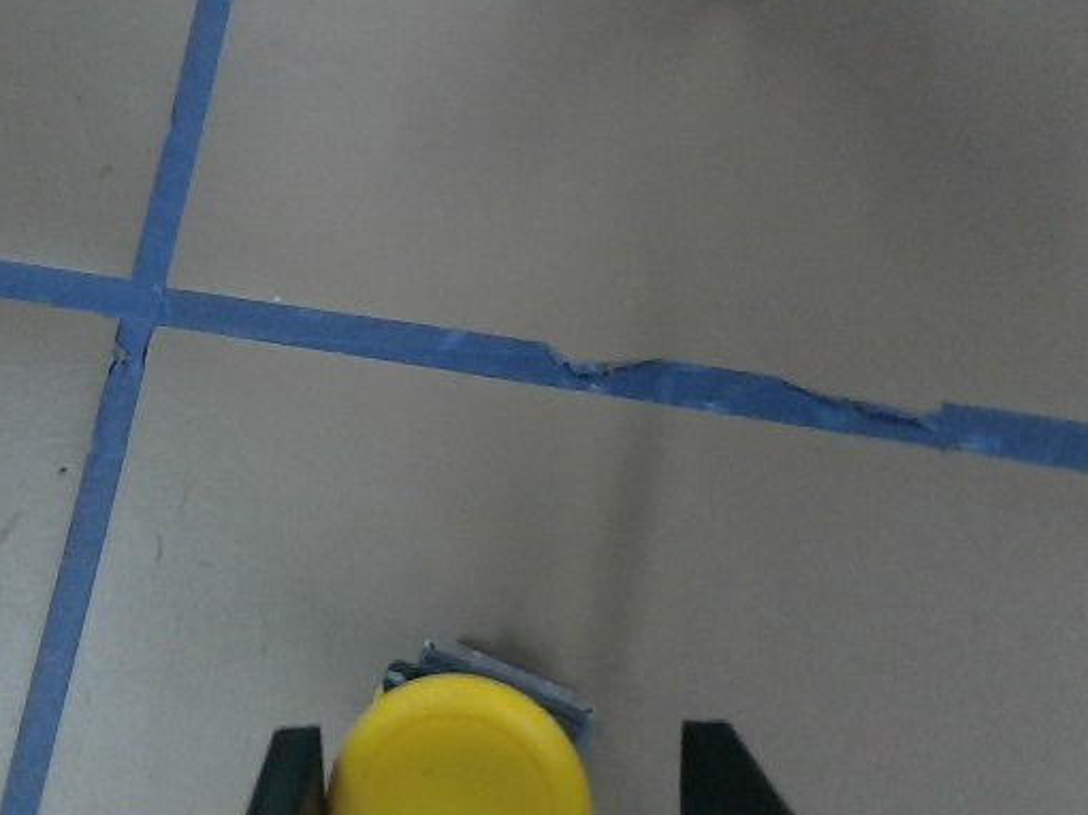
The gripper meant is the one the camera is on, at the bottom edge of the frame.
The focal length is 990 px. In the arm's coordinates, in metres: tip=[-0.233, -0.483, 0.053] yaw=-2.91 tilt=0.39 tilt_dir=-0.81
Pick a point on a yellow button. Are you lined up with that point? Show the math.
Yellow button: at (457, 794)
Going straight down, the gripper lands at: (499, 777)
Gap right in the picture ≈ -0.007 m
Gap up in the picture ≈ -0.003 m
Picture right, in the arm's axes = (cos(yaw), sin(yaw)) = (cos(-2.91), sin(-2.91)) = (-0.973, -0.230)
Picture up, in the arm's axes = (-sin(yaw), cos(yaw)) = (0.230, -0.973)
Move = gap right × picture right + gap up × picture up = -0.007 × (-0.973, -0.230) + (-0.003) × (0.230, -0.973) = (0.006, 0.005) m
Target = tip + move = (-0.233, -0.483) + (0.006, 0.005) = (-0.227, -0.478) m
Length of the move = √(0.006² + 0.005²) = 0.008 m
Lined up (within 0.02 m)? 0.008 < 0.02, so yes
